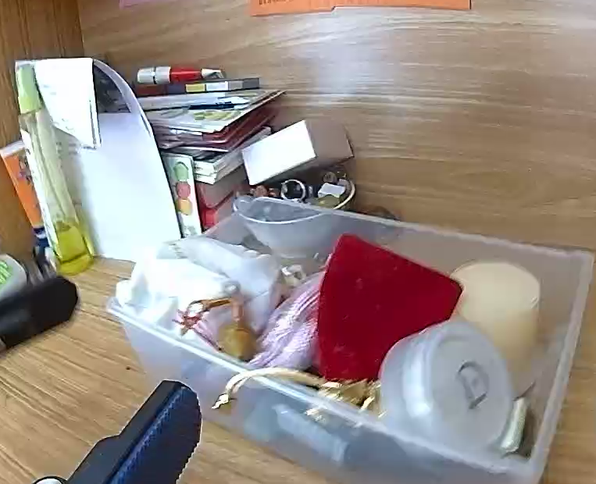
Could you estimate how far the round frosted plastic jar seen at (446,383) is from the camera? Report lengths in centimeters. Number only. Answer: 19.7
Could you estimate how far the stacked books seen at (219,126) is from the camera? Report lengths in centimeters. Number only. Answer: 38.0
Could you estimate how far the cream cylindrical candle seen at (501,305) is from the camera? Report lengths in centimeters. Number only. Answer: 23.8
